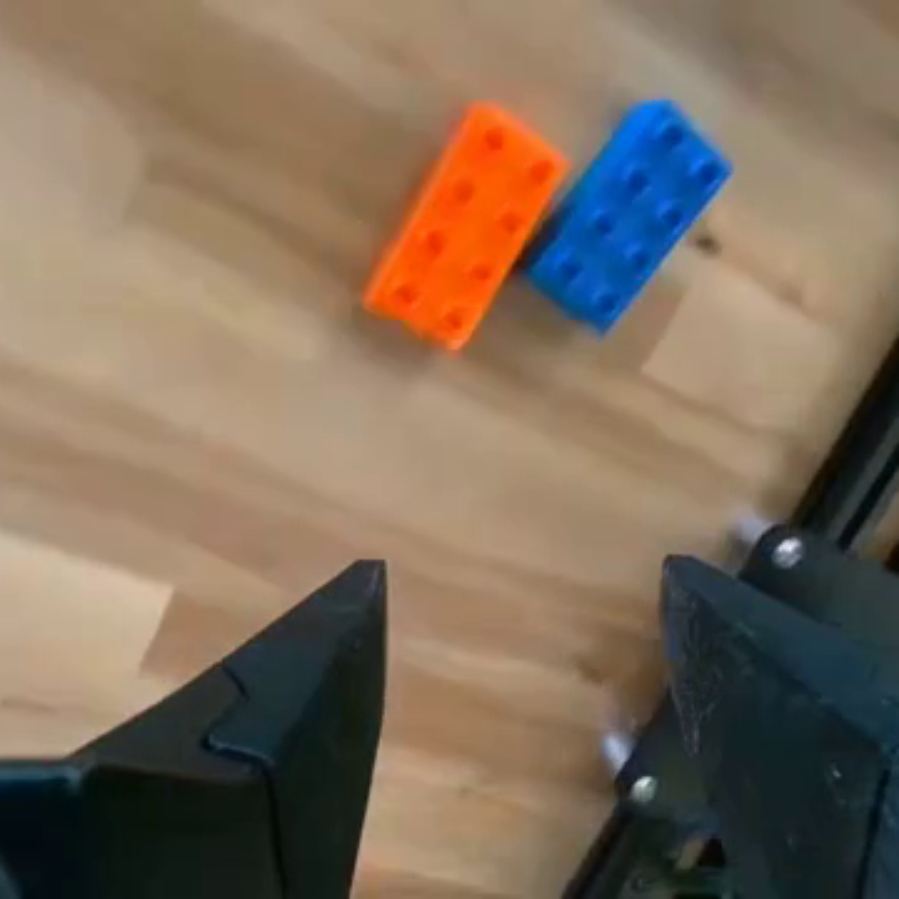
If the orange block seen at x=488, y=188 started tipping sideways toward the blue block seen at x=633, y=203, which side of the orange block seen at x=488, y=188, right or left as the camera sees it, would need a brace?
right
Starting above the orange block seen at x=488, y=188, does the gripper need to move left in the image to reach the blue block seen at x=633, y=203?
no
